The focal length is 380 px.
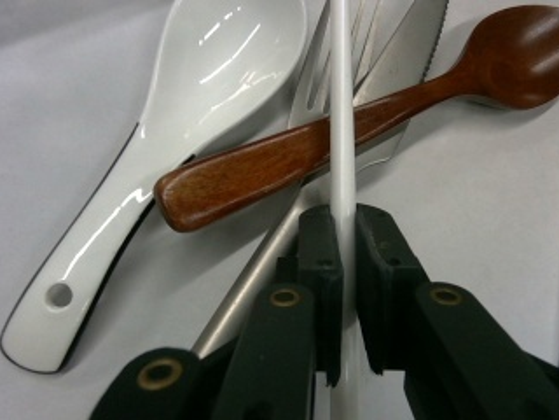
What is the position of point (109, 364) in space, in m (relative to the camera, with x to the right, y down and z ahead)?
(-0.045, 0.042, 0.105)

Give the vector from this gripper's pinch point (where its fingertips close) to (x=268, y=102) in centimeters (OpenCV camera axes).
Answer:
(-2.2, -4.2, 1.1)

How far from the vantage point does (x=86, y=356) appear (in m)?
0.10

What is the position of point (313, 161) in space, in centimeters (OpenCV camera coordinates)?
(0.9, -1.3, 10.2)

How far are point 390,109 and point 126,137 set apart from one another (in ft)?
0.27

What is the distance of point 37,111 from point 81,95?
1.3 cm

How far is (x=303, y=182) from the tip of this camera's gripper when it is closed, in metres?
0.02

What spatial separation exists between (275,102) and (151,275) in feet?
0.22

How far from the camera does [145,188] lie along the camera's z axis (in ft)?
0.35

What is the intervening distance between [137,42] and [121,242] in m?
0.07

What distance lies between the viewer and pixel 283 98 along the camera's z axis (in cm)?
12.9

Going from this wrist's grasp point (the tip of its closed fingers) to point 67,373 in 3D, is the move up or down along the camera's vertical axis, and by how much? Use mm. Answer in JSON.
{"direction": "down", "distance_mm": 35}

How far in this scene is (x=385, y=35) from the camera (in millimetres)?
149

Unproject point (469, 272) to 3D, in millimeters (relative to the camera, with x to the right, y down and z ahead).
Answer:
(67, 22, 128)

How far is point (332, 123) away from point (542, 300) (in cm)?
10.3

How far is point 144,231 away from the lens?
0.380 feet

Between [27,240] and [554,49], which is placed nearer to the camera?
[27,240]

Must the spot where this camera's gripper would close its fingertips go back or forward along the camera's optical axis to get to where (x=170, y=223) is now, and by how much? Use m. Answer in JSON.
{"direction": "back", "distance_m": 0.019}

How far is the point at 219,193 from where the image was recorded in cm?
9.6

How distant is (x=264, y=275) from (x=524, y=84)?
0.391ft

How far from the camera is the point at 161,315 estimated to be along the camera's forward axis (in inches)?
4.34

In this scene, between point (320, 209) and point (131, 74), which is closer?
point (320, 209)

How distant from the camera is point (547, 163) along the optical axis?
14.6cm

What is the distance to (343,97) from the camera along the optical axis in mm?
98

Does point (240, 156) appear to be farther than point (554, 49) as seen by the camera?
No
